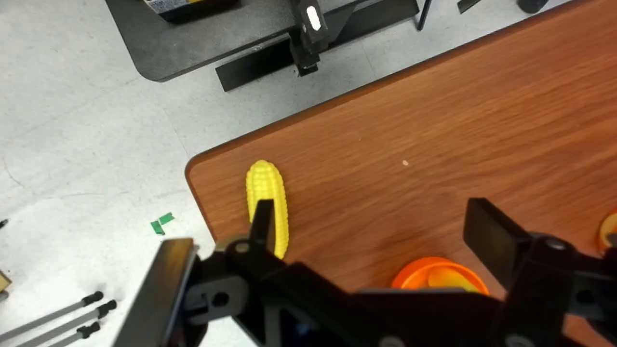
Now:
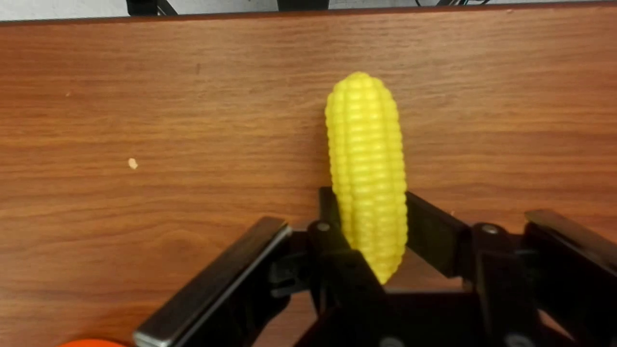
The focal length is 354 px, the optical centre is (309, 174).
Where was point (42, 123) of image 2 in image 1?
[351, 159]
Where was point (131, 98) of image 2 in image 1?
[394, 128]
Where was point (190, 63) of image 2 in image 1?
[419, 98]
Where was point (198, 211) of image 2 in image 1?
[446, 175]
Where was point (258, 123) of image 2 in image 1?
[463, 116]
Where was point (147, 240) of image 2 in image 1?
[424, 200]
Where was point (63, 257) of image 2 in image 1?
[383, 225]
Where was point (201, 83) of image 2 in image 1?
[428, 106]
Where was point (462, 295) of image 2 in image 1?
on the gripper
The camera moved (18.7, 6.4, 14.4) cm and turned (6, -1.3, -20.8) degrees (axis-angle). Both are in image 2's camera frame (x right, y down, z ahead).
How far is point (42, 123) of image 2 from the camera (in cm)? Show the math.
In image 1: (351, 159)
Lens distortion: small
With the camera's turn undone = (351, 159) rotated by (-6, 1.3, 20.8) degrees = (355, 213)
Disparity in x = 355 - 42 = 313 px
Pixels from centre = 355 - 309 = 46 px
Depth = (focal length × move right - pixels from centre × move ahead) / disparity = (354 × 18.7 - 46 × 14.4) / 313 = (6619.8 - 662.4) / 313 = 5957.4 / 313 = 19.0 cm
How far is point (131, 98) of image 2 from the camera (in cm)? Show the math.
In image 1: (394, 128)
Lens distortion: small
With the camera's turn undone = (394, 128) rotated by (-6, 1.3, 20.8) degrees = (406, 199)
Disparity in x = 406 - 131 = 275 px
Pixels from centre = 406 - 309 = 97 px
Depth = (focal length × move right - pixels from centre × move ahead) / disparity = (354 × 18.7 - 97 × 14.4) / 275 = (6619.8 - 1396.8) / 275 = 5223 / 275 = 19.0 cm
